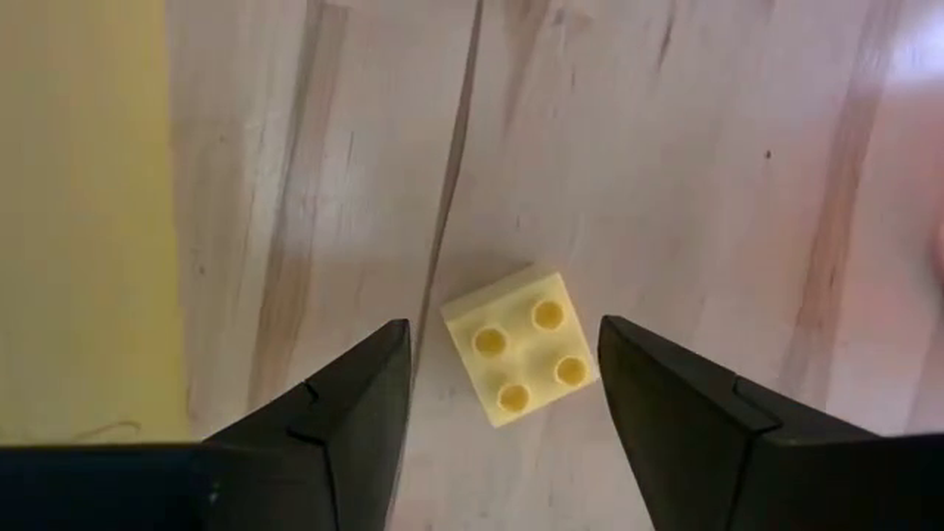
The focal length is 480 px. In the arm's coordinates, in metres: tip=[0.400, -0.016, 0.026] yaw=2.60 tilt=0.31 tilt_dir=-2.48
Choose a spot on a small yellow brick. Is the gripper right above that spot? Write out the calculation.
Small yellow brick: at (519, 342)
Going straight down, the gripper lands at: (504, 332)
Error right in the image ~ 0.006 m
Error up in the image ~ -0.004 m
Image right, in the arm's axes = (cos(yaw), sin(yaw)) = (cos(2.60), sin(2.60)) = (-0.857, 0.516)
Image up, in the arm's axes = (-sin(yaw), cos(yaw)) = (-0.516, -0.857)
Move = error right * image right + error up * image up = 0.006 * (-0.857, 0.516) + (-0.004) * (-0.516, -0.857) = (-0.003, 0.007) m
New position = tip + move = (0.400, -0.016) + (-0.003, 0.007) = (0.397, -0.009) m
Distance to move = sqrt((-0.003)**2 + 0.007**2) = 0.008 m
Lined up (within 0.02 m)? 0.008 < 0.02, so yes
